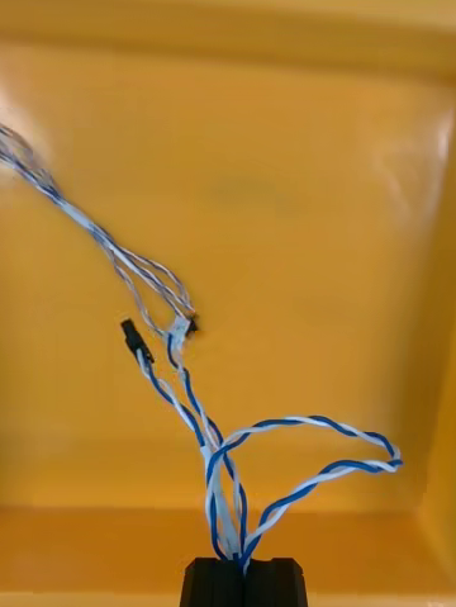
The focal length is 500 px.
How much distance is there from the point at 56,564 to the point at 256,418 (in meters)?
0.140

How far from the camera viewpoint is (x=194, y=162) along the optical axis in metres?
0.269

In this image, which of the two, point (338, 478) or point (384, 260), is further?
point (338, 478)

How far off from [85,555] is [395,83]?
0.312 m

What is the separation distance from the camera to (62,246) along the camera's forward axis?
276 millimetres

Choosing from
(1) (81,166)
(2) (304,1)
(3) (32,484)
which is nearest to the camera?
(2) (304,1)

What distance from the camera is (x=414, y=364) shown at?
30.2 cm

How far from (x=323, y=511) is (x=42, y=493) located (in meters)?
0.183

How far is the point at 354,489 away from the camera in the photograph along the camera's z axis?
0.321 metres

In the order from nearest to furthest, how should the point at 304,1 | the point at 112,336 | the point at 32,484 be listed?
1. the point at 304,1
2. the point at 112,336
3. the point at 32,484

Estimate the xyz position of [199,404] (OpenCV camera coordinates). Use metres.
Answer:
(-0.017, 0.061, 0.298)

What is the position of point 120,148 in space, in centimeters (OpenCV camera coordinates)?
(-5.5, -8.0, 26.6)

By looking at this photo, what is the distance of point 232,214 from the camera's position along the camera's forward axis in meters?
0.276

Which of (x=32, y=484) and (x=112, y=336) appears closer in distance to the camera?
(x=112, y=336)

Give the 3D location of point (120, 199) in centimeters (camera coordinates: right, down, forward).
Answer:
(-5.7, -5.5, 27.2)

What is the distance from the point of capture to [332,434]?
31.1 centimetres

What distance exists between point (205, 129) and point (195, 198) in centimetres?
3.5

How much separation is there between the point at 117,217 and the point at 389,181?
14.9 cm

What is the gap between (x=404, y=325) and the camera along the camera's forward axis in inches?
11.62

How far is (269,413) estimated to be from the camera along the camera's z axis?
0.306m

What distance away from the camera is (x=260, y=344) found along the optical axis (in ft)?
0.965

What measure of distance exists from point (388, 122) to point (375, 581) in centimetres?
25.5

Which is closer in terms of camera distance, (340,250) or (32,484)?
(340,250)
